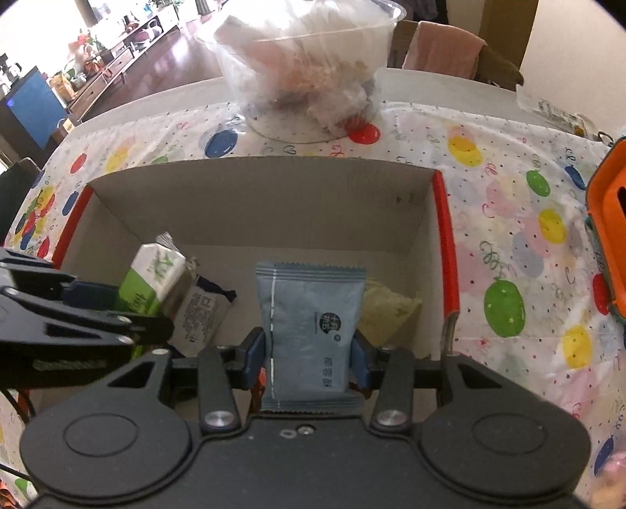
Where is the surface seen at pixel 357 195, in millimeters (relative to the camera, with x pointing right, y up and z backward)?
(34, 48, -192)

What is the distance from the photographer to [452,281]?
0.425 ft

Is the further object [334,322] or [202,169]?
[202,169]

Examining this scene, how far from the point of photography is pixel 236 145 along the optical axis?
0.339 meters

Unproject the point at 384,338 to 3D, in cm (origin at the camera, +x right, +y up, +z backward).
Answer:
(5.3, -4.9, -19.2)

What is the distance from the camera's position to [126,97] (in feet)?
6.740

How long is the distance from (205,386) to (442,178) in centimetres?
16.0

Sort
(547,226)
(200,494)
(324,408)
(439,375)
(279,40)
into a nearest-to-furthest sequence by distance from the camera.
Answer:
1. (200,494)
2. (439,375)
3. (324,408)
4. (279,40)
5. (547,226)

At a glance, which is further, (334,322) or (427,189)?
(427,189)

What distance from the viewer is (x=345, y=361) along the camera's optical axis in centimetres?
12.8

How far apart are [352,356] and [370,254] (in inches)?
5.54

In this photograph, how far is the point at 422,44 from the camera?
18.37 inches

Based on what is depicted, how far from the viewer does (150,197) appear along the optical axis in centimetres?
21.7

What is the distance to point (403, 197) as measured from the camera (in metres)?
0.184

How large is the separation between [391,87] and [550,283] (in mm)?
347

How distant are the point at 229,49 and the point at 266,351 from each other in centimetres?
26.6

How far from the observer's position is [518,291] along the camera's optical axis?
22.2 cm

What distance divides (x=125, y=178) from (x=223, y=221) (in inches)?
3.72

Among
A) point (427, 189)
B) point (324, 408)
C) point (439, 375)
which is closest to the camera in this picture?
point (439, 375)

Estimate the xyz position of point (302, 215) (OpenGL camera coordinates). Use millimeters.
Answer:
(-4, 39, -221)

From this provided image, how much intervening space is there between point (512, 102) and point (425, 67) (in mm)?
249

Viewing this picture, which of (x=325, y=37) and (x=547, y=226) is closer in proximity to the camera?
(x=325, y=37)

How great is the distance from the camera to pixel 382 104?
34.7cm
